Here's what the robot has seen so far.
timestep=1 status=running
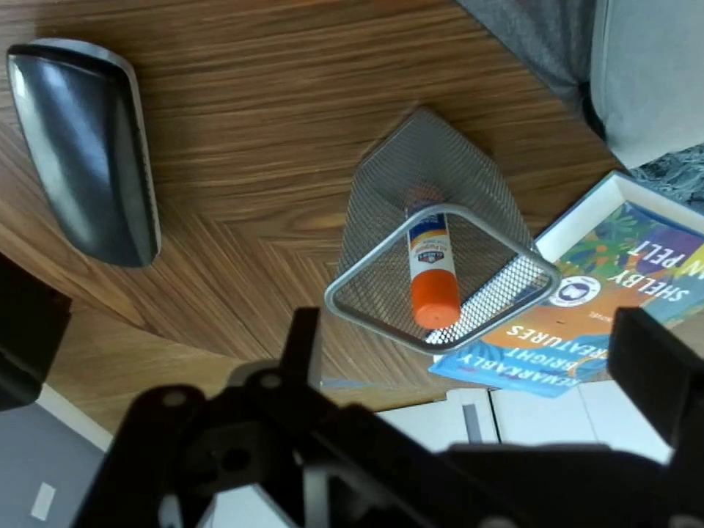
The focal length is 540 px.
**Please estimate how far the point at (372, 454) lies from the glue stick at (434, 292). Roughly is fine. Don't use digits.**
two hundred twenty-three millimetres

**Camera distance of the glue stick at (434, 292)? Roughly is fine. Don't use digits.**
three hundred three millimetres

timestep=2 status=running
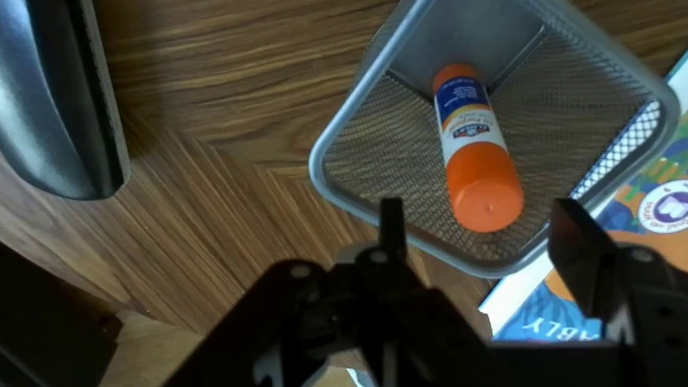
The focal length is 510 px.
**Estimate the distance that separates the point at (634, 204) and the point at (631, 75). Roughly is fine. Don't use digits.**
one hundred forty-five millimetres

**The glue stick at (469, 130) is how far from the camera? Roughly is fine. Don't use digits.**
two hundred eight millimetres

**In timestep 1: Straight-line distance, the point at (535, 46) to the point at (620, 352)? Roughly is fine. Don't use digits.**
seven hundred sixty-two millimetres

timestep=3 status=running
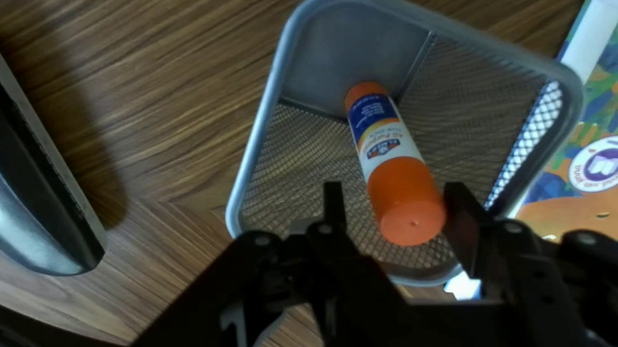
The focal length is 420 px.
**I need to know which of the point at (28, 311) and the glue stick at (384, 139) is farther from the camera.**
the point at (28, 311)

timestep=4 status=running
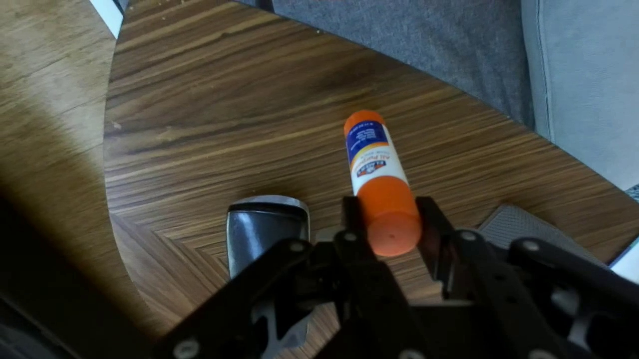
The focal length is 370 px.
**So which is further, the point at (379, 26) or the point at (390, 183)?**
the point at (379, 26)

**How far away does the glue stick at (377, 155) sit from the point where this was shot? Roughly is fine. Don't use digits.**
one hundred eighty-five millimetres

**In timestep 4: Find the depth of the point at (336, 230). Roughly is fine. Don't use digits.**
two hundred ninety-five millimetres

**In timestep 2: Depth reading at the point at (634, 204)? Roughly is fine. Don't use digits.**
two hundred sixty-seven millimetres

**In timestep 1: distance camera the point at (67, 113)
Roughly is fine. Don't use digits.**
two hundred eighty-seven millimetres

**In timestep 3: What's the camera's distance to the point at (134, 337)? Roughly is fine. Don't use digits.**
three hundred fifty-seven millimetres

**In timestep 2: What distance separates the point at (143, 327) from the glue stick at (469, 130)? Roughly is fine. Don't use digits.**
one thousand seven hundred thirty-six millimetres

